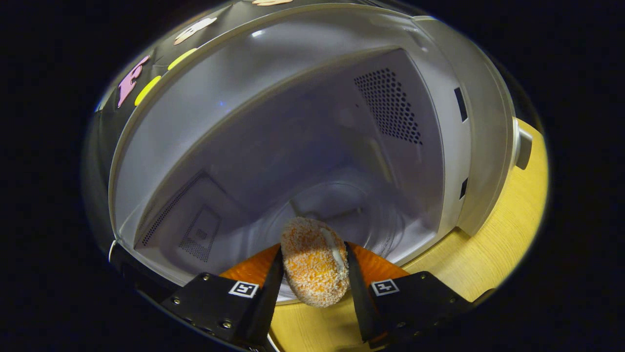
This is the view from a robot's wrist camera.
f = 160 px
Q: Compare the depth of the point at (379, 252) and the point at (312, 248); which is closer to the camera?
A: point at (312, 248)
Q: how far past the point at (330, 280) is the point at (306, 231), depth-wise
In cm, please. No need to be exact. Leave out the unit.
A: 3
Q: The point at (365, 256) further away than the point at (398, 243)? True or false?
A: false
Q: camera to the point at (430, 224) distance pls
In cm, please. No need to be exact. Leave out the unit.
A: 12
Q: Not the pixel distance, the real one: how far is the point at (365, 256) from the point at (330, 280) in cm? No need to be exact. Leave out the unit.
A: 3
